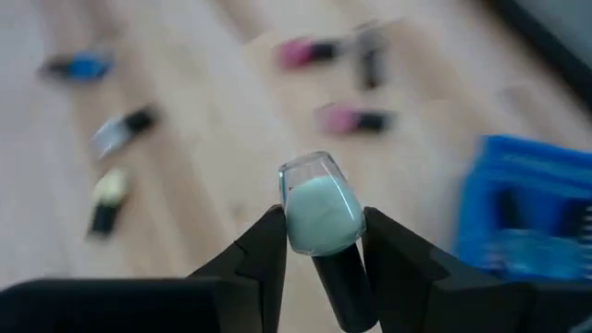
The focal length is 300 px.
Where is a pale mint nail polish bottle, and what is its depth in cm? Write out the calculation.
Pixel: (319, 215)
Edges: (294, 249), (357, 239)
Span in the image = √((357 - 294)² + (249 - 239)²) = 64 px
True span ≈ 2.0 cm
Distance from the camera = focal length · true span / span in the image = 300 · 2.0 / 64 = 9.4 cm
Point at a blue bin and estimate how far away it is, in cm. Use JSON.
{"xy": [527, 213], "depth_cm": 22.9}
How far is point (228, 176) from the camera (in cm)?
26.8
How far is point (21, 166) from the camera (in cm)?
28.7
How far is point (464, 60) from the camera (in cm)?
28.7
